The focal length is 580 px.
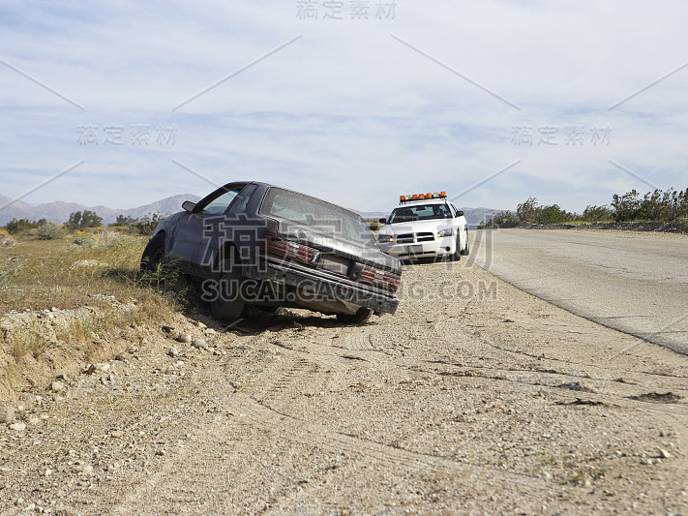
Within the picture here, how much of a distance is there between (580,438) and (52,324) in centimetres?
482

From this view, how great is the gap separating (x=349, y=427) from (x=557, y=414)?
4.39ft

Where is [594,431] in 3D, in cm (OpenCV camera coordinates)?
(147, 102, 340)

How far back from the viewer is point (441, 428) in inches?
143

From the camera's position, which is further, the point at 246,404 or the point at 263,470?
the point at 246,404

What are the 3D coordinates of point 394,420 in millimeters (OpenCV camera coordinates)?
(332, 1072, 3837)

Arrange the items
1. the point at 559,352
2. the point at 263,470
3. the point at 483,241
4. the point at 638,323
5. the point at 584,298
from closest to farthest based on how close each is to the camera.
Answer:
the point at 263,470
the point at 559,352
the point at 638,323
the point at 584,298
the point at 483,241

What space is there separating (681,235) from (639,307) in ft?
57.7

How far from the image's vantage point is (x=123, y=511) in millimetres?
2833

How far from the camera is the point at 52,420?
4392 millimetres

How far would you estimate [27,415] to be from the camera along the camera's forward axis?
4.39 meters

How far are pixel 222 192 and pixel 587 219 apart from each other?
1786 inches

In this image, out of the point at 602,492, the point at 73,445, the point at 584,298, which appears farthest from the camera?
the point at 584,298

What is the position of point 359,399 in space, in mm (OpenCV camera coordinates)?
(116, 1062, 4375)

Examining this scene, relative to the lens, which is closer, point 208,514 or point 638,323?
point 208,514

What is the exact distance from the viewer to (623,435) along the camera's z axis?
10.9 feet

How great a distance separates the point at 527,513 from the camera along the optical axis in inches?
100

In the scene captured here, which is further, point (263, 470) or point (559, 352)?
point (559, 352)

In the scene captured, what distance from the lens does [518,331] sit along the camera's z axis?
6523 millimetres

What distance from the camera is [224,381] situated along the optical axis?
5.09m

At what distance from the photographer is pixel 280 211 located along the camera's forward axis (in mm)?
7156

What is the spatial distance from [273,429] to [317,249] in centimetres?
322

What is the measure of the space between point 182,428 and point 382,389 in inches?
60.7
